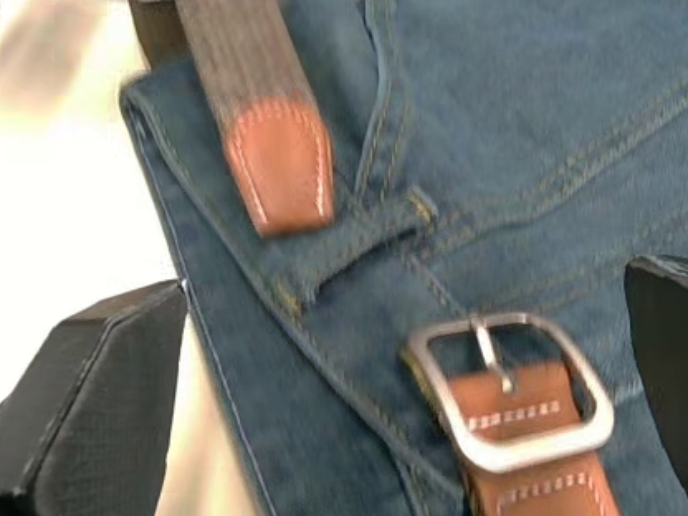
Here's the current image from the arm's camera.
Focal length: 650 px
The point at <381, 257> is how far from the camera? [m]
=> 0.199
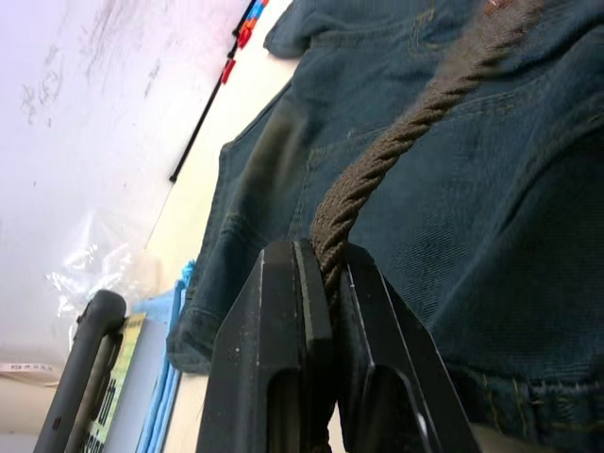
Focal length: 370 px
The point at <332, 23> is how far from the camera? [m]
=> 0.305
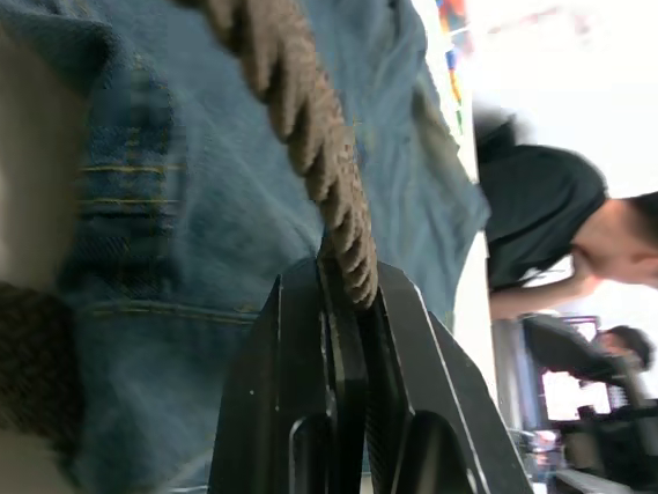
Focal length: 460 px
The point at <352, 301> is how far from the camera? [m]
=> 0.070
